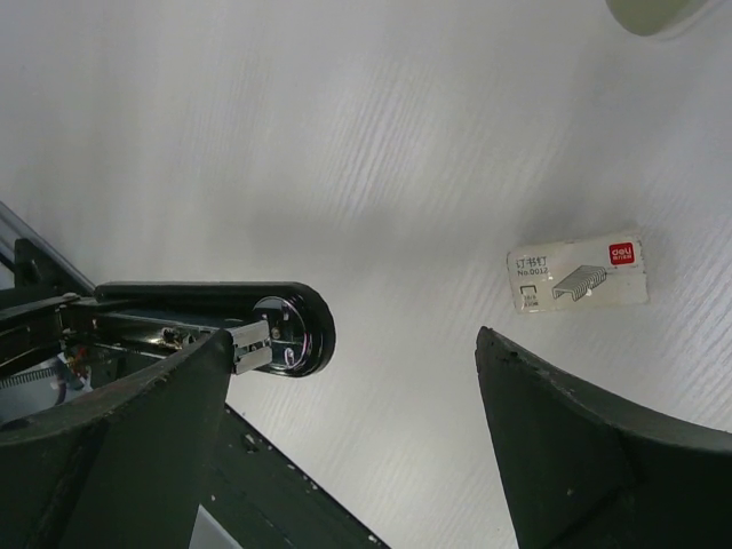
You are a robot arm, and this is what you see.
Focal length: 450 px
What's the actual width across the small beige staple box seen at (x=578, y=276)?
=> 3 centimeters.
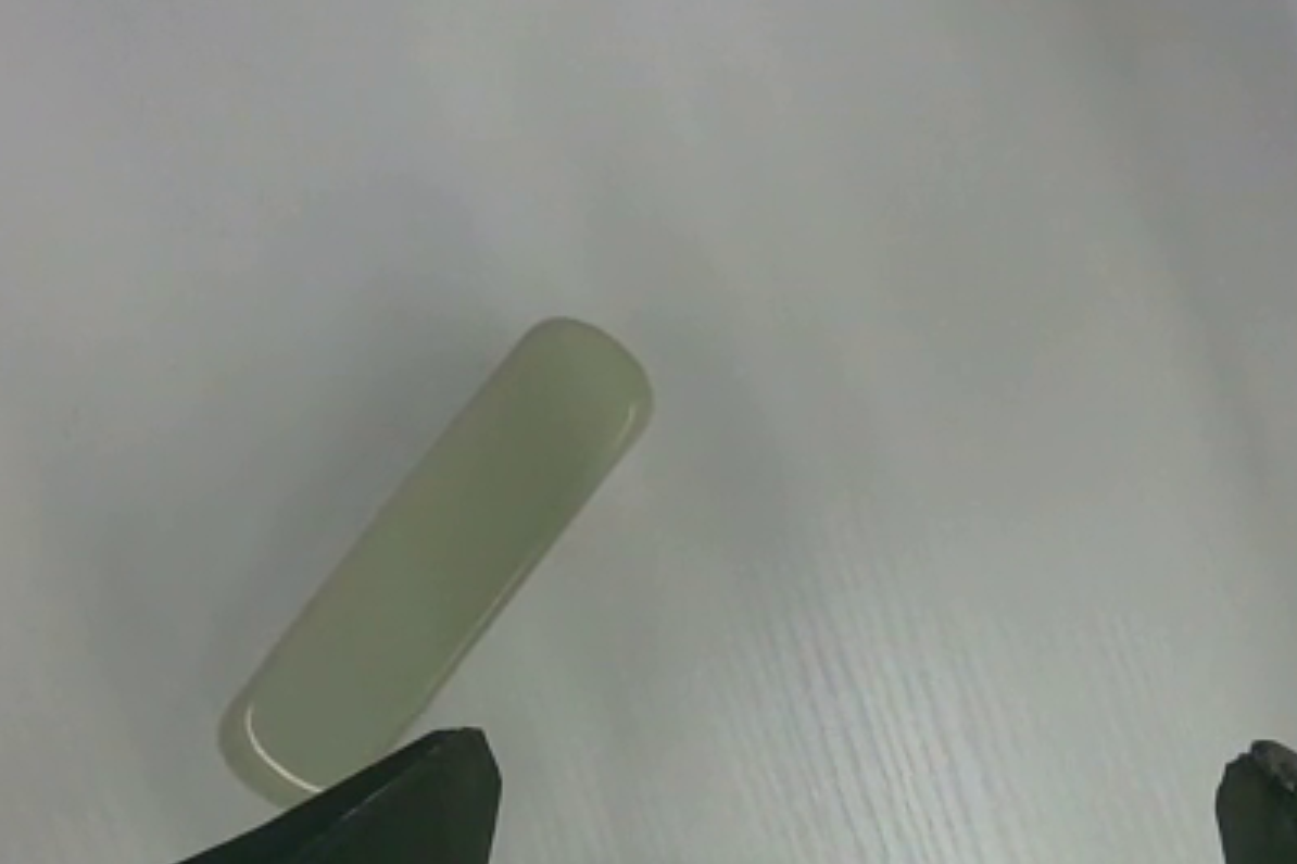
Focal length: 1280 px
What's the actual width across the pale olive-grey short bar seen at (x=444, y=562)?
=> 3 centimeters.
